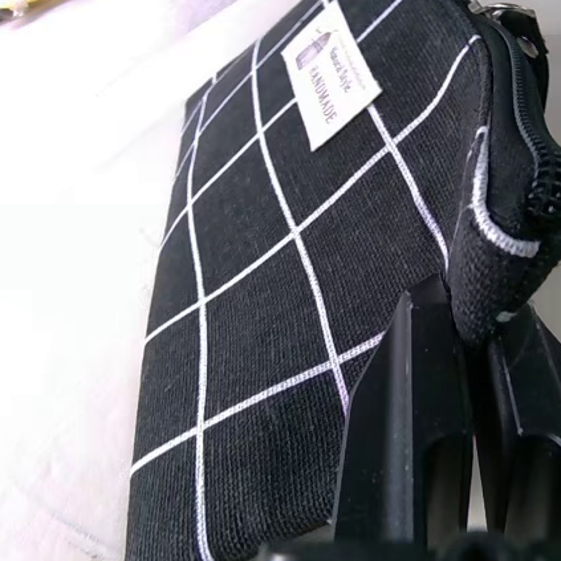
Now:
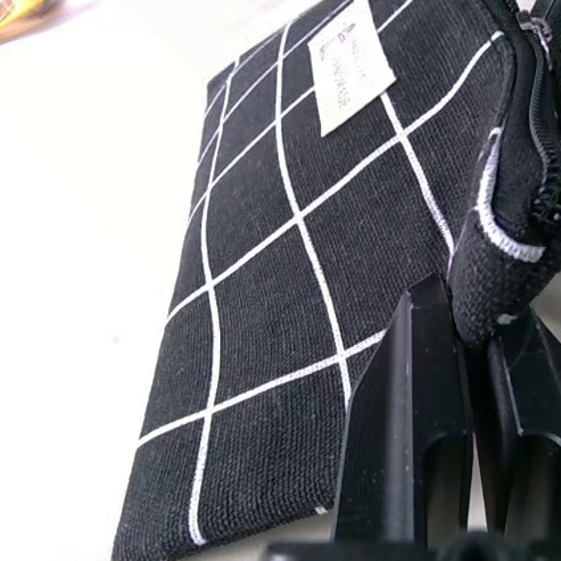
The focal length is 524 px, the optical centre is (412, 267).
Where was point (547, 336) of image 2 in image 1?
on the gripper
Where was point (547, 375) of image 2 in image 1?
on the gripper
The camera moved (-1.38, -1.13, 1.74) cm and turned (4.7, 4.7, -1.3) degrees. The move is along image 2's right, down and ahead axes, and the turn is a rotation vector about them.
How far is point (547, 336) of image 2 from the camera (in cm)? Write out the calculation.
Same point in image 1: it moves with the camera, so can't triangulate
Estimated depth ≈ 7.3 cm
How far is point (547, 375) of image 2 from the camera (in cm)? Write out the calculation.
Same point in image 1: it moves with the camera, so can't triangulate
Estimated depth ≈ 6.6 cm
